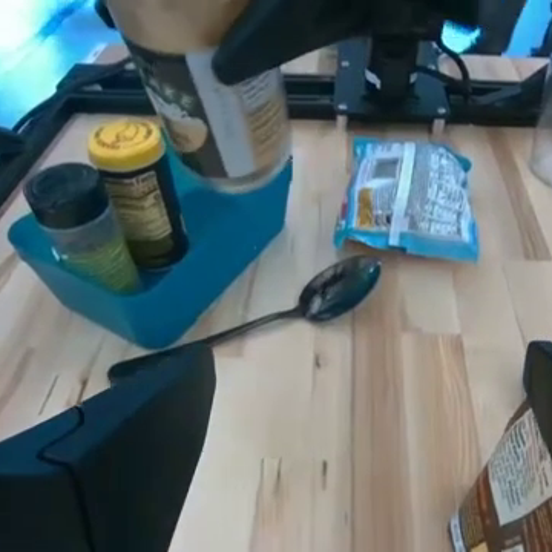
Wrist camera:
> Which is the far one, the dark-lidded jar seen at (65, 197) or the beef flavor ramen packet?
beef flavor ramen packet
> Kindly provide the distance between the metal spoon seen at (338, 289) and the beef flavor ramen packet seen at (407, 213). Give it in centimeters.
9
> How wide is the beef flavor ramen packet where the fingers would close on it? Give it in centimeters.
10
